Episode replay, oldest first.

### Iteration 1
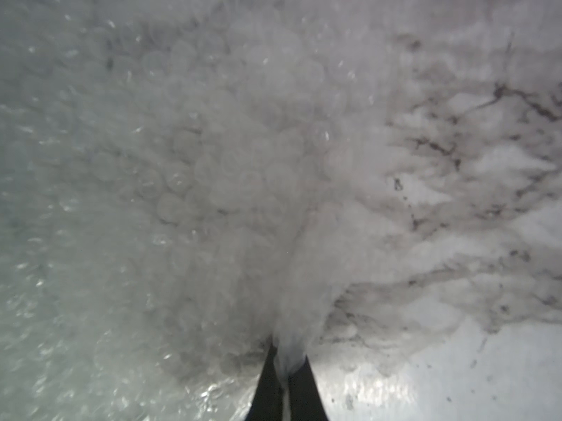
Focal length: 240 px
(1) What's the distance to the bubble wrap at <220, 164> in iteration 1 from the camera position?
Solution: 8.4cm

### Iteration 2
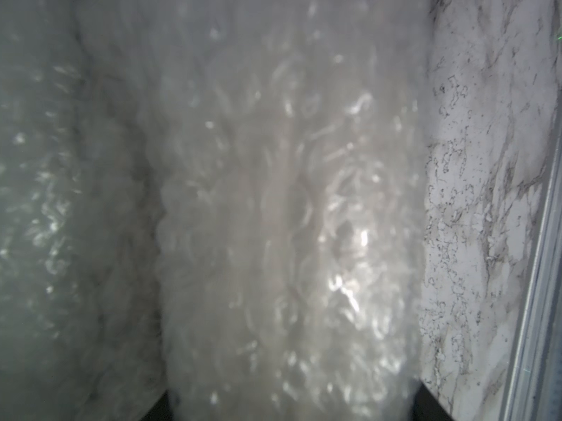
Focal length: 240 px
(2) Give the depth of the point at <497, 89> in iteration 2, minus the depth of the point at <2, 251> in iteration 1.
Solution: 9.9cm

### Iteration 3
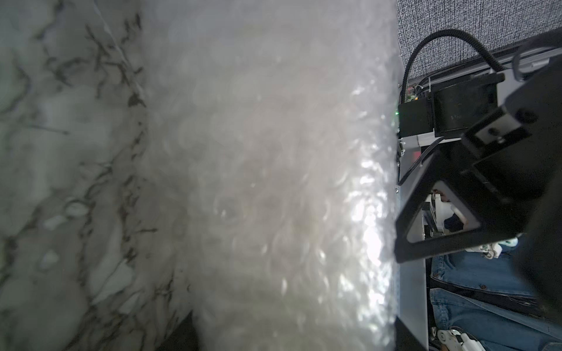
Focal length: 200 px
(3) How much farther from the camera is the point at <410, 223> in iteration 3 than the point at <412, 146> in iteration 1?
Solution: 2.9cm
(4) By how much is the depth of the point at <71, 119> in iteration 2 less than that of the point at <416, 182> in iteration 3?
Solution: 4.7cm
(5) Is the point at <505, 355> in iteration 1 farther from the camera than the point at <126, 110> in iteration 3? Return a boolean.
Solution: true
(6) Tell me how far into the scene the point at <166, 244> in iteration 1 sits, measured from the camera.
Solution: 8.5cm
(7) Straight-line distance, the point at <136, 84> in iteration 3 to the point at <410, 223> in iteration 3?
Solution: 14.3cm
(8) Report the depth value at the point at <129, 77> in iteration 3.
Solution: 6.8cm
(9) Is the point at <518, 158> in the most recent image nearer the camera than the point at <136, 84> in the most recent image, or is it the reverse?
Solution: the point at <136, 84> in the most recent image
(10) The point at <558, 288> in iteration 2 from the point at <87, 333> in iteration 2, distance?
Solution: 42.2cm
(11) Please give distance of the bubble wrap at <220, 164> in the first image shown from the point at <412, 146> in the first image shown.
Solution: 6.8cm
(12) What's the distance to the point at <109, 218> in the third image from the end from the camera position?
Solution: 8.5cm
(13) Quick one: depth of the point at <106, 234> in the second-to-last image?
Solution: 8.2cm
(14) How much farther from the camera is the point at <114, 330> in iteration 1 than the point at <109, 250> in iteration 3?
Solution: 2.6cm
